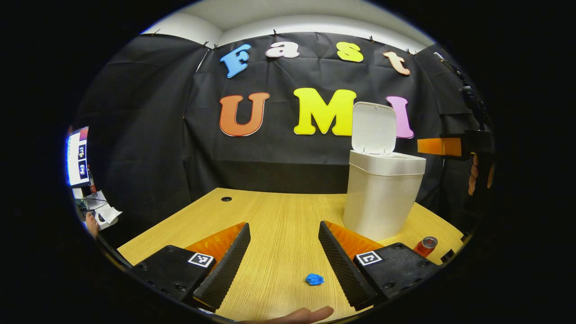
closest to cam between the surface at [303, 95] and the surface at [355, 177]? the surface at [355, 177]
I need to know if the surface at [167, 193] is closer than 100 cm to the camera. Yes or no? yes
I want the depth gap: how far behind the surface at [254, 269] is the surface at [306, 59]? ~39.9 cm
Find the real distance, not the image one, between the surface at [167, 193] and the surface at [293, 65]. ~104.9 cm
